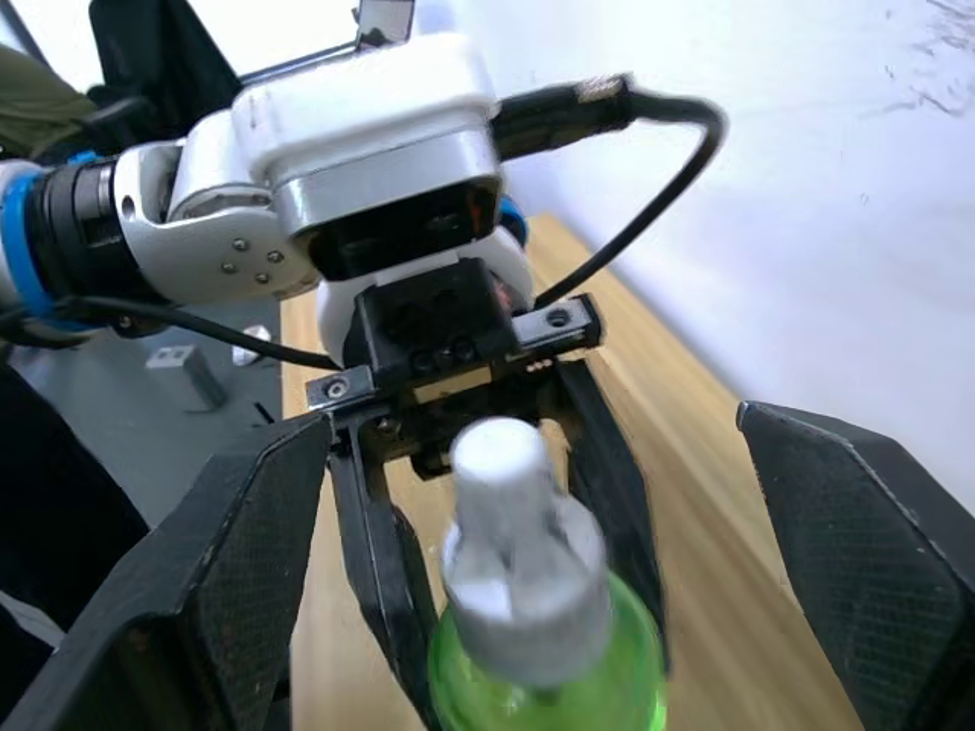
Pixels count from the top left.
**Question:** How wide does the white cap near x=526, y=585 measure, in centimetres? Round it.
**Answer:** 3

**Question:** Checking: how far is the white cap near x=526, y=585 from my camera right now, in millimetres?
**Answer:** 91

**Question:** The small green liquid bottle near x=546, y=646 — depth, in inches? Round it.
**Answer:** 4

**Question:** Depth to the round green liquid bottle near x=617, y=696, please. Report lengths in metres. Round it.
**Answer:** 0.10

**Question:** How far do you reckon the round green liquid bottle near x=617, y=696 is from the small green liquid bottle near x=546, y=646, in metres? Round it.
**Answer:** 0.02

